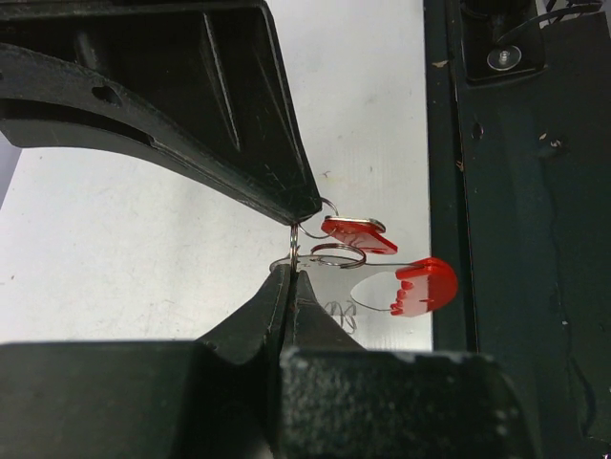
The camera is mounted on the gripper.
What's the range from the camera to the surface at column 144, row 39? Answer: Approximately 115 millimeters
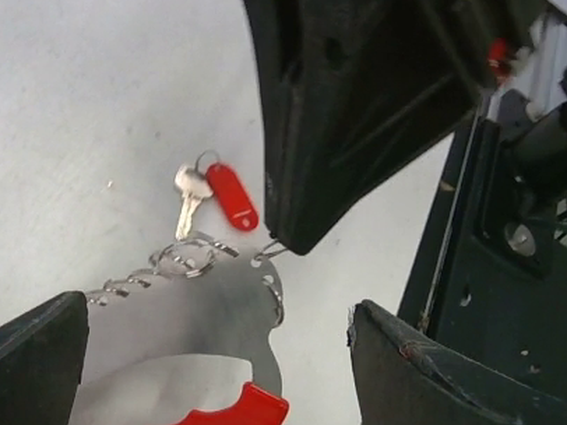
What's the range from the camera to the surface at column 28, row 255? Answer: Approximately 268 millimeters
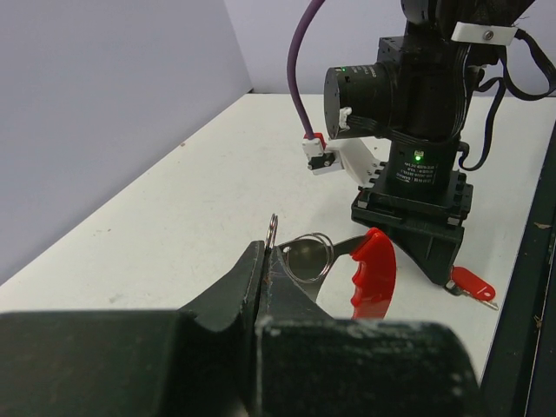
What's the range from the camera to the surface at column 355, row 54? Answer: Approximately 755 millimeters
